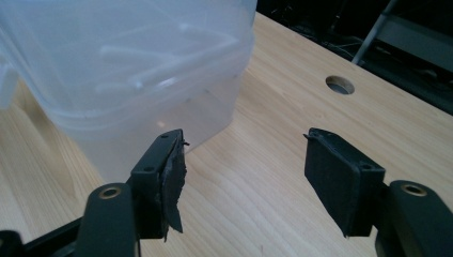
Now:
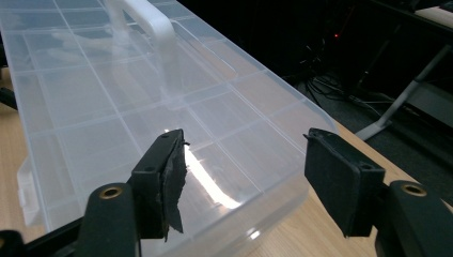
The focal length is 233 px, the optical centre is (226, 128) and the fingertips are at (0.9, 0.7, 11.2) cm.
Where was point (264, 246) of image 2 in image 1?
[231, 128]
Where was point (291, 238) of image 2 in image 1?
[255, 120]
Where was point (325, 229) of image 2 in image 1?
[288, 114]
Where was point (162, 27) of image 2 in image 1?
out of view
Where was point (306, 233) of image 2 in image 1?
[269, 116]
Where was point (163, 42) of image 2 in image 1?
out of view
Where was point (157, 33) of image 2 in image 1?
out of view
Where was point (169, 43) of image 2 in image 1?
out of view
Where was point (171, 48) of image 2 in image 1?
out of view
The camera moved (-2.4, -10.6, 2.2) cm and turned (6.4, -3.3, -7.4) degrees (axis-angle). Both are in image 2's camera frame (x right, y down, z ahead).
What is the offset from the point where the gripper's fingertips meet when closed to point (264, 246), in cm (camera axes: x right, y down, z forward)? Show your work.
Match in image 1: (231, 128)
Lens distortion: small
Without the rotation = (231, 128) rotated by (-6.4, 3.3, 7.4) degrees = (243, 156)
Parallax in y = 156 - 246 = -90 px
Pixels from centre = 156 - 128 = 28 px
Depth = (focal length * move down - pixels from centre * move ahead) / parallax = (233 * (-10.6) - 28 * 2.2) / (-90) = (-2469.8 - 61.6) / (-90) = -2531.4 / (-90) = 28.1 cm
Right of the camera ≈ 4.7 cm
Down from the camera ≈ 14.4 cm
From the fingertips = (right, down, depth) - fingertips = (4.7, 14.4, 28.1) - (0.9, 0.7, 11.2) = (3.8, 13.7, 16.9) cm
Would closing now pinch that exact spot? no
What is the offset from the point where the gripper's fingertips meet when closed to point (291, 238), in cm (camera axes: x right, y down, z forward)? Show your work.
Match in image 1: (255, 120)
Lens distortion: small
Without the rotation = (255, 120) rotated by (-6.4, 3.3, 7.4) degrees = (268, 151)
Parallax in y = 151 - 238 = -87 px
Pixels from centre = 151 - 128 = 23 px
Depth = (focal length * move down - pixels from centre * move ahead) / parallax = (233 * (-10.6) - 23 * 2.2) / (-87) = (-2469.8 - 50.6) / (-87) = -2520.4 / (-87) = 29.0 cm
Right of the camera ≈ 8.2 cm
Down from the camera ≈ 13.8 cm
From the fingertips = (right, down, depth) - fingertips = (8.2, 13.8, 29.0) - (0.9, 0.7, 11.2) = (7.3, 13.1, 17.8) cm
Would closing now pinch that exact spot? no
